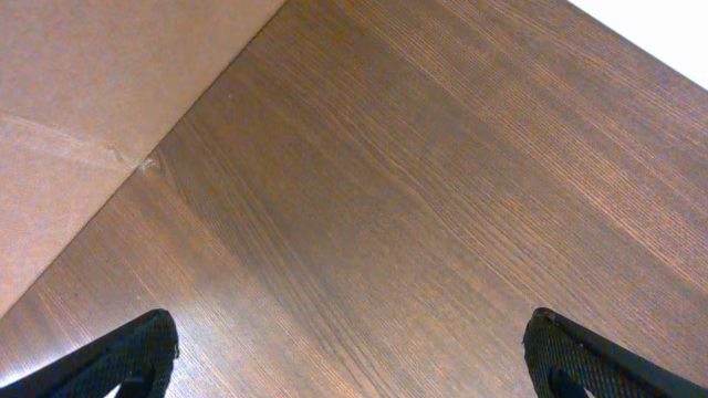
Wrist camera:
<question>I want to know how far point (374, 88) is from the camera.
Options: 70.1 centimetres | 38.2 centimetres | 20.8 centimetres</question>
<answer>38.2 centimetres</answer>
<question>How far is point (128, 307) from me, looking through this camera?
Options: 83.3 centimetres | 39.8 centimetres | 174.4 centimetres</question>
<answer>39.8 centimetres</answer>
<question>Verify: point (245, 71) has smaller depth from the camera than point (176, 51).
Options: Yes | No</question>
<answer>No</answer>
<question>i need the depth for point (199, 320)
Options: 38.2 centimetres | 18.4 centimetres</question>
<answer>38.2 centimetres</answer>
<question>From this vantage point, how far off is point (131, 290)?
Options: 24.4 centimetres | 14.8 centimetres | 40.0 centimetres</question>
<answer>40.0 centimetres</answer>
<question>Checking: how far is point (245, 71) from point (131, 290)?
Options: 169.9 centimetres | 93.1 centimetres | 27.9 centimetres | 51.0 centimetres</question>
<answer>27.9 centimetres</answer>
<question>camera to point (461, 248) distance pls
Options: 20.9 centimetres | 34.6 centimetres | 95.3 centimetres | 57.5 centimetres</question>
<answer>34.6 centimetres</answer>
